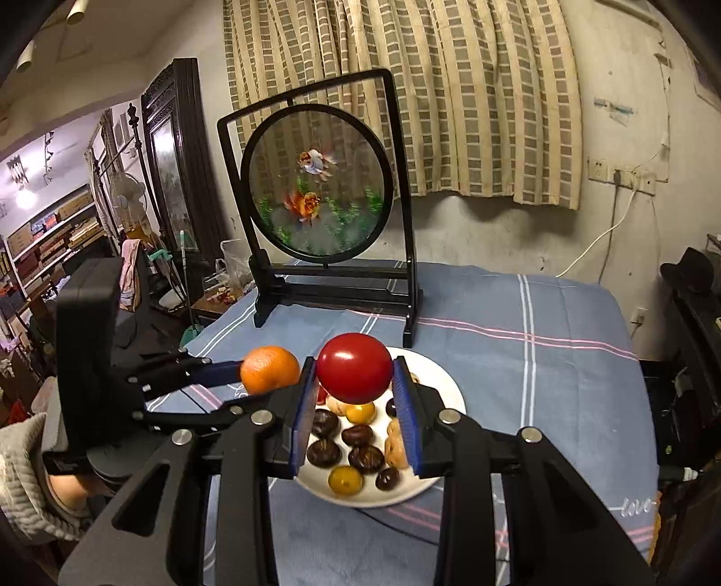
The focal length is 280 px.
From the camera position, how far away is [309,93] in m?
0.361

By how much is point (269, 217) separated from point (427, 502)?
0.546 m

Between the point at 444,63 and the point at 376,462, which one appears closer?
the point at 376,462

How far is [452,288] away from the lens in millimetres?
576

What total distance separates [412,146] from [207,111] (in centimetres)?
122.9

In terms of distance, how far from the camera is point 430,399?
8.7 cm

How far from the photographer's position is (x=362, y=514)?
9.82 inches

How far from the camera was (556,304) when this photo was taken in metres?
0.450

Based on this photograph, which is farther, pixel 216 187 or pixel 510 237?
pixel 216 187

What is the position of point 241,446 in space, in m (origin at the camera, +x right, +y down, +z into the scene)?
(-0.030, 0.040, 0.060)

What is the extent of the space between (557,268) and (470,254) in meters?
0.390

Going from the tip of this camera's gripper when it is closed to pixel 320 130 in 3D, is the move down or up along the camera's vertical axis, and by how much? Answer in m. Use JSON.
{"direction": "up", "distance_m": 0.299}

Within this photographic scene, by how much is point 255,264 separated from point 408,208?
1.175 ft

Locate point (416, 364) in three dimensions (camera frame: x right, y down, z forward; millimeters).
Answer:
(89, 107, 404)

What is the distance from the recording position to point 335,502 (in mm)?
241

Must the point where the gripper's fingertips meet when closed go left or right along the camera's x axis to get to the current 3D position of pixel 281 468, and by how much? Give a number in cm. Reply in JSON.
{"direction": "left", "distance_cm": 2.1}

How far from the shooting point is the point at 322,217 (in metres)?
0.486

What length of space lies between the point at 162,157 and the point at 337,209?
1628 mm

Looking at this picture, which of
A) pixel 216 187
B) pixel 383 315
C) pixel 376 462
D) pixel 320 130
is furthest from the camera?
pixel 216 187

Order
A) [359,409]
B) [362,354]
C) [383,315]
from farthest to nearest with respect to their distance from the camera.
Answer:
1. [383,315]
2. [359,409]
3. [362,354]

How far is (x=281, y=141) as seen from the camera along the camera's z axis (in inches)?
16.54

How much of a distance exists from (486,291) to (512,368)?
0.210 m

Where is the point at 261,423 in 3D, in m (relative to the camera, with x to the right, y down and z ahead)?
(-0.028, 0.038, 0.071)

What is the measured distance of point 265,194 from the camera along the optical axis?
1.618 ft

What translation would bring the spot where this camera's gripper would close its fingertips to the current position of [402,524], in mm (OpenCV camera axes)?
(51, 225, 101)

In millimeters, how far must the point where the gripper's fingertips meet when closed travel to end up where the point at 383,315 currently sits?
437

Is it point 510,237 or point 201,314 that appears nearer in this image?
point 510,237
